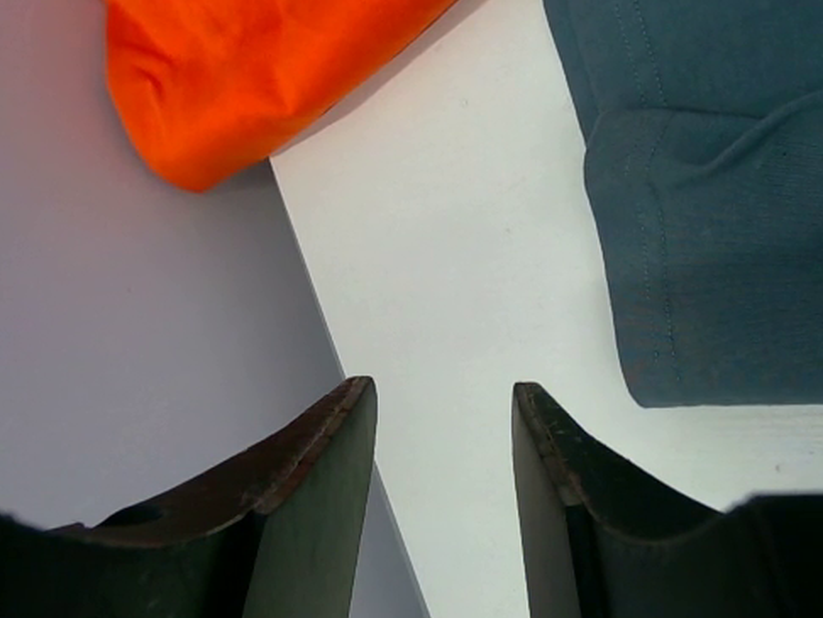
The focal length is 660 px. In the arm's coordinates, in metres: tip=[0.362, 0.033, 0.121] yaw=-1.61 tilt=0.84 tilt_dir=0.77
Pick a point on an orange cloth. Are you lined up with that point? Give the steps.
Orange cloth: at (254, 7)
Going straight down, the gripper lands at: (624, 297)
Error right in the image ≈ -0.178 m
Error up in the image ≈ 0.097 m
Image right, in the arm's axes = (cos(yaw), sin(yaw)) = (cos(-1.61), sin(-1.61)) = (-0.039, -0.999)
Image up, in the arm's axes = (-sin(yaw), cos(yaw)) = (0.999, -0.039)
Move = error right × image right + error up × image up = -0.178 × (-0.039, -0.999) + 0.097 × (0.999, -0.039) = (0.104, 0.174) m
Goal = tip + move = (0.362, 0.033) + (0.104, 0.174) = (0.466, 0.207) m
Length of the move = √(0.104² + 0.174²) = 0.203 m
Lined up (within 0.02 m)? 0.203 ≥ 0.02, so no
